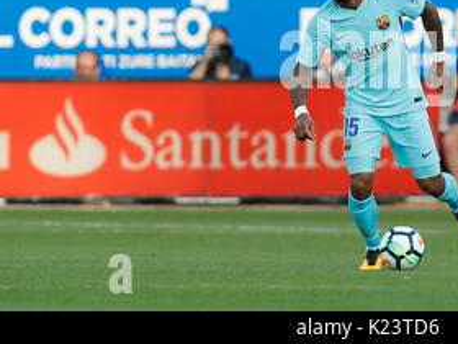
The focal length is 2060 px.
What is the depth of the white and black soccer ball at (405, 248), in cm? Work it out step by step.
Endpoints: (379, 248), (425, 248)
Actual span ≈ 30.7 cm
Span in pixels = 425 - 379 = 46 px
Distance from the camera = focal length * actual span / span in pixels = 2060 * 30.7 / 46 = 1374.8 cm
